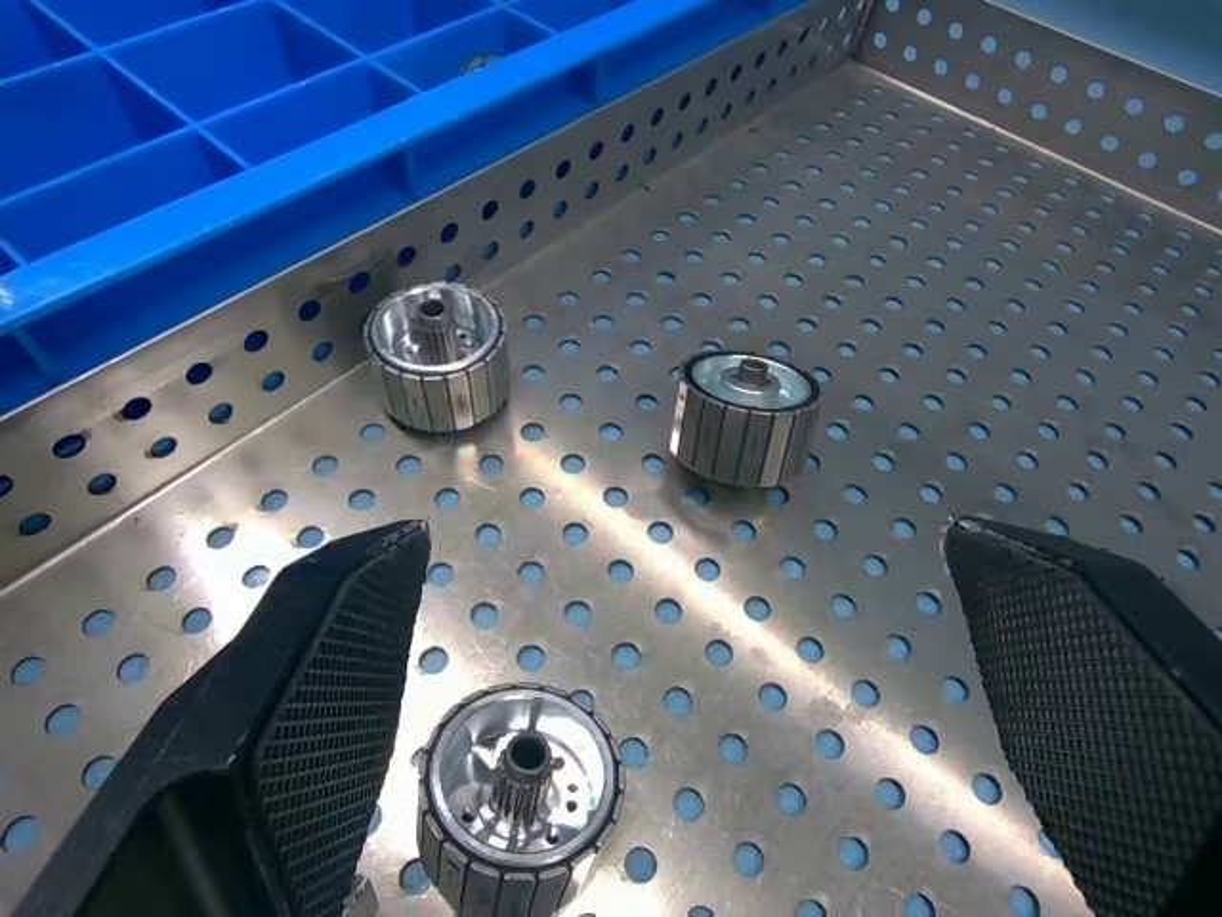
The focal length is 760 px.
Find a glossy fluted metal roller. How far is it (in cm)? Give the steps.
Position in the image: (434, 335)
Edges: (430, 283), (441, 430)
Size in pixels = sqrt((441 - 430)^2 + (430 - 283)^2) = 147 px
Actual size ≈ 4.3 cm
Distance = focal length * actual size / size in pixels = 760 * 4.3 / 147 = 22.2 cm
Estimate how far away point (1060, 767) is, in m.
0.075
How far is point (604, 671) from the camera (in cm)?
18.2
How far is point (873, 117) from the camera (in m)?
0.359
